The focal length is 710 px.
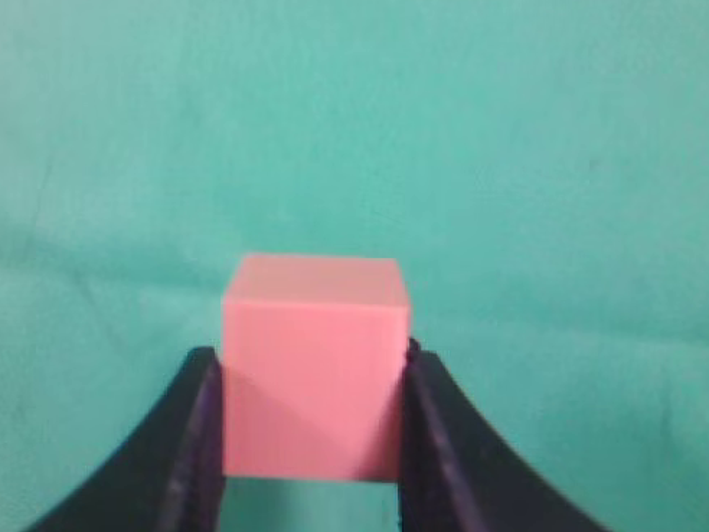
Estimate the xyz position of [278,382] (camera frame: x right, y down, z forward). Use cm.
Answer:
(-1.3, 1.9, 11.8)

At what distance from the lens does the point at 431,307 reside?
0.217 meters

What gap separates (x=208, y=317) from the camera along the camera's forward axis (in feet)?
0.722

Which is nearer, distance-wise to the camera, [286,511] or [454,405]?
[454,405]

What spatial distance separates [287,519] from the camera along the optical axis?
0.729 ft

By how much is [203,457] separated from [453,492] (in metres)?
0.029

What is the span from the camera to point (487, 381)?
217 mm

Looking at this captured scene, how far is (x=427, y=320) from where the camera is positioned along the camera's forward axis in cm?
21.7

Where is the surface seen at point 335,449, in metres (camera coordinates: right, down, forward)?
(-0.003, 0.030, 0.120)

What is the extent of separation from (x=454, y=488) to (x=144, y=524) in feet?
0.111

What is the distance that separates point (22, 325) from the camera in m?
0.225

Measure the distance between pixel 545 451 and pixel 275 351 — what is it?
126mm

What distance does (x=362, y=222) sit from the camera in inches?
8.56

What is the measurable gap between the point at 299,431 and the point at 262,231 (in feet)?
0.358

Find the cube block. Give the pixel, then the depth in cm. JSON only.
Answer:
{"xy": [313, 365], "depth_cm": 11.8}

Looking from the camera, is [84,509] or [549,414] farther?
[549,414]

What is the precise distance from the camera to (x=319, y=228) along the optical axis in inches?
8.59
